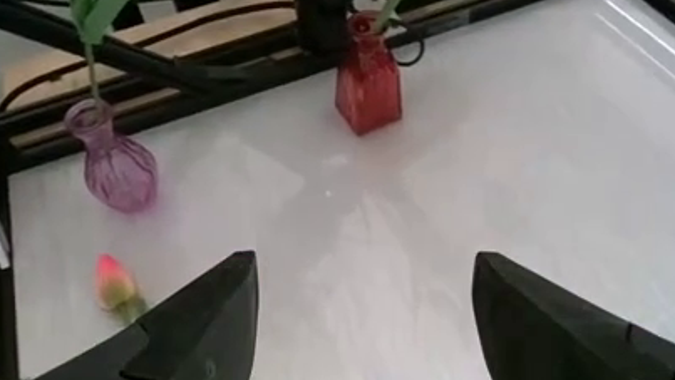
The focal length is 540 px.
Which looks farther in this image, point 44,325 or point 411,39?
point 411,39

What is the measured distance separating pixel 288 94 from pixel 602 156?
1.032 ft

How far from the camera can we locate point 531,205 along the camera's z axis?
47.9 centimetres

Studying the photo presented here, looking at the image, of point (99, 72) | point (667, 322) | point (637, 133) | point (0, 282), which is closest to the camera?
point (667, 322)

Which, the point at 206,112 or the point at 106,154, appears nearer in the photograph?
the point at 106,154

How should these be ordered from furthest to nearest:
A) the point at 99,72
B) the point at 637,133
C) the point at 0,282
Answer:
the point at 99,72
the point at 637,133
the point at 0,282

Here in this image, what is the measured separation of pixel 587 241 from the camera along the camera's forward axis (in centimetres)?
45.4

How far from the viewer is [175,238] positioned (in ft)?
1.566

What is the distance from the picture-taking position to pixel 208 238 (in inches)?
18.73

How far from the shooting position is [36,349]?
420mm

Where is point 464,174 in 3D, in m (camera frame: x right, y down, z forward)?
(0.117, -0.014, 0.503)

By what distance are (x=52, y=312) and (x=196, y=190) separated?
161 mm

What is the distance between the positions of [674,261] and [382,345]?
0.802 ft

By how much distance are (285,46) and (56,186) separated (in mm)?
285

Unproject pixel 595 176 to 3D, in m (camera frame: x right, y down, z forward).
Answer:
(0.232, -0.012, 0.493)

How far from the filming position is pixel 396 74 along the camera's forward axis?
502 mm

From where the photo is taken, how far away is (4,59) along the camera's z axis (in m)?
0.613

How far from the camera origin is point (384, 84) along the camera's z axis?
1.657 feet

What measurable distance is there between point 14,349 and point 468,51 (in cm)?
52.6

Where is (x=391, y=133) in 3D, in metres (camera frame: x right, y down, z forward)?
(0.053, -0.057, 0.539)

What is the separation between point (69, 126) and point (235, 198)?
15.6 centimetres

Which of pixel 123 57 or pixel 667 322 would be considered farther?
pixel 123 57

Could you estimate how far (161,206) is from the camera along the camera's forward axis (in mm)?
498
